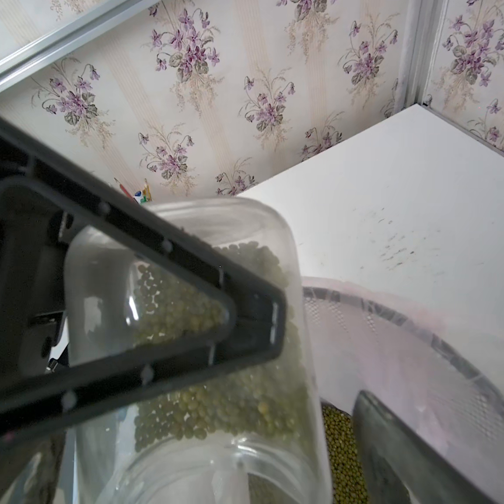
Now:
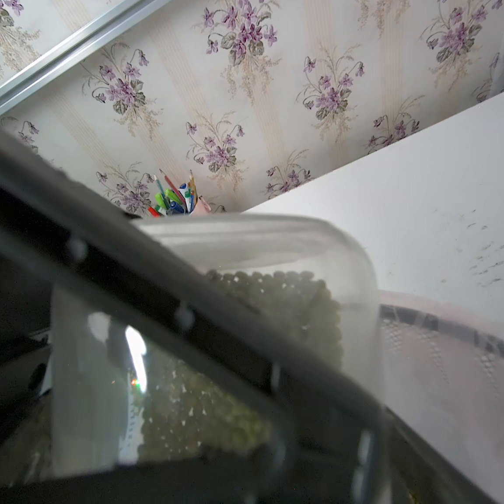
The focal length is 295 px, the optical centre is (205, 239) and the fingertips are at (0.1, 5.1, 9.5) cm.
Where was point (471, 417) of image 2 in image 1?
[367, 361]
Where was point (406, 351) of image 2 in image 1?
[323, 320]
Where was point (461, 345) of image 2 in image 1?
[354, 310]
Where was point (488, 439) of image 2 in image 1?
[377, 374]
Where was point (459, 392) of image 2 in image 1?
[357, 345]
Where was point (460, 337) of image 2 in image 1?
[354, 305]
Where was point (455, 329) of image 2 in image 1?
[350, 299]
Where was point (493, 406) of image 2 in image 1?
[377, 350]
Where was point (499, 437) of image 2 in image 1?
[382, 371]
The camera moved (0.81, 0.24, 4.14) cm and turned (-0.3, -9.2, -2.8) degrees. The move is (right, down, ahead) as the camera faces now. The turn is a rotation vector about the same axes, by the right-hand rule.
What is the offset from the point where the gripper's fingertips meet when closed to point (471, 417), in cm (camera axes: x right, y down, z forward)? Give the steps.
In image 1: (367, 361)
Lens distortion: small
Corrected for the turn = (367, 361) rotated by (0.3, 9.2, 2.8) degrees = (428, 382)
Parallax in x = 428 - 471 = -43 px
Pixels from centre = 428 - 205 = 223 px
Depth = (focal length * move right - pixels from centre * move ahead) / parallax = (295 * 0.81 - 223 * 4.14) / (-43) = (238.95 - 923.22) / (-43) = -684.27 / (-43) = 15.9 cm
Right of the camera ~ 14.4 cm
Down from the camera ~ 9.0 cm
Offset = (right, down, depth) - fingertips = (14.4, 9.0, 15.9) - (0.1, 5.1, 9.5) = (14.3, 3.9, 6.4) cm
Would the fingertips close on that exact spot? no
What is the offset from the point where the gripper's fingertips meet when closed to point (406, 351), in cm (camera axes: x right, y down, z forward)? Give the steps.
In image 1: (323, 320)
Lens distortion: small
Corrected for the turn = (323, 320) rotated by (0.3, 9.2, 2.8) degrees = (377, 332)
Parallax in x = 377 - 406 = -29 px
Pixels from centre = 377 - 205 = 172 px
Depth = (focal length * move right - pixels from centre * move ahead) / parallax = (295 * 0.81 - 172 * 4.14) / (-29) = (238.95 - 712.08) / (-29) = -473.13 / (-29) = 16.3 cm
Right of the camera ~ 11.1 cm
Down from the camera ~ 5.8 cm
Offset = (right, down, depth) - fingertips = (11.1, 5.8, 16.3) - (0.1, 5.1, 9.5) = (11.0, 0.7, 6.8) cm
Would the fingertips close on that exact spot? no
